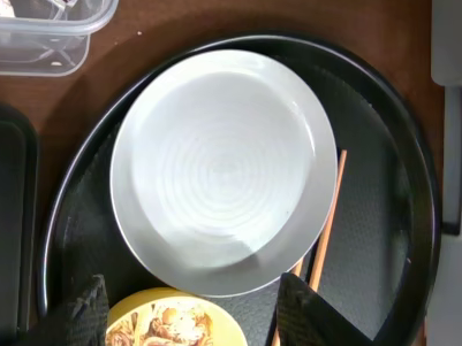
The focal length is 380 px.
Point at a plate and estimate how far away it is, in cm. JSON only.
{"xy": [224, 167], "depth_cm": 30.1}
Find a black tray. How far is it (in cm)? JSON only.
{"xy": [383, 251], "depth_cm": 36.6}
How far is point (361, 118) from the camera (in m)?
0.34
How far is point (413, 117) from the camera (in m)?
0.34
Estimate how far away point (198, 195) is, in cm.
29.5
